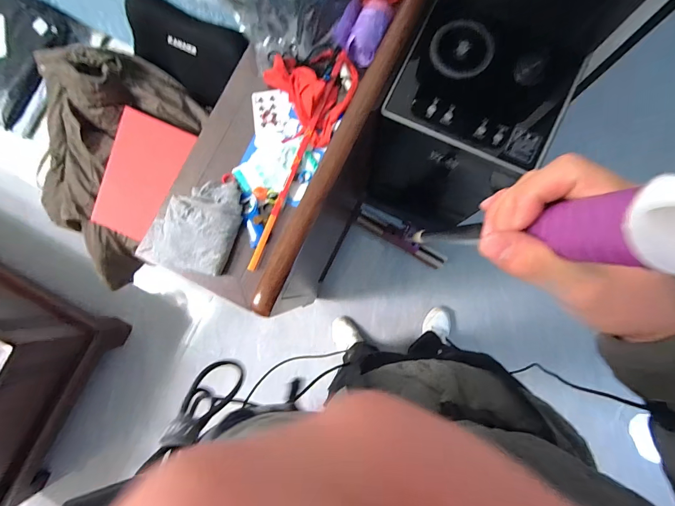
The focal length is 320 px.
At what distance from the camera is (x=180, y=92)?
0.785 meters

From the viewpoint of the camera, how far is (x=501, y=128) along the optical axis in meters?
0.620

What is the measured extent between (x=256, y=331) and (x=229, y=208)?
82.4cm

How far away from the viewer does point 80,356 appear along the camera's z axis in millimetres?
1119

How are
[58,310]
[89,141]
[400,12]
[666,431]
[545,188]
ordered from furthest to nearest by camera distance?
[58,310] > [89,141] > [400,12] > [666,431] > [545,188]

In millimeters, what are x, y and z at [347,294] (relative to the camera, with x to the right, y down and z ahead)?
(42, 165, 1279)

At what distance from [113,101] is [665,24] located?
2167mm

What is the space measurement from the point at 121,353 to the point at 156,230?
97.8 cm

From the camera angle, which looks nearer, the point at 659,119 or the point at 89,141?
the point at 89,141

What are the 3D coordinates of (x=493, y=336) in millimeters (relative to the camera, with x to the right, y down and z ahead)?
(594, 318, 1228)

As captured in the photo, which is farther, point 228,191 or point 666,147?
point 666,147

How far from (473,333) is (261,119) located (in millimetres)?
1083

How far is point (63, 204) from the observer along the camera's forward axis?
0.834m

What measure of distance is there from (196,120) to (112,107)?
0.187m

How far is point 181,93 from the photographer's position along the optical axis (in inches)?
30.86

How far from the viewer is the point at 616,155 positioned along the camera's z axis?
1748 millimetres

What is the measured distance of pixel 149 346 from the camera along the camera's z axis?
1.406m

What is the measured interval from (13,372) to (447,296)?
136.9 centimetres

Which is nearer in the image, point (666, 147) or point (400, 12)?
point (400, 12)

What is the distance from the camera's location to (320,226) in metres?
1.000

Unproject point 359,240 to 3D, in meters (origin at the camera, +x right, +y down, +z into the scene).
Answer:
(0.086, -0.047, 1.246)

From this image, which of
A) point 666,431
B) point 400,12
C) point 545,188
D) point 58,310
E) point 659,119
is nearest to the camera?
point 545,188

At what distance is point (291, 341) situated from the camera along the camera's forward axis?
1.284 meters
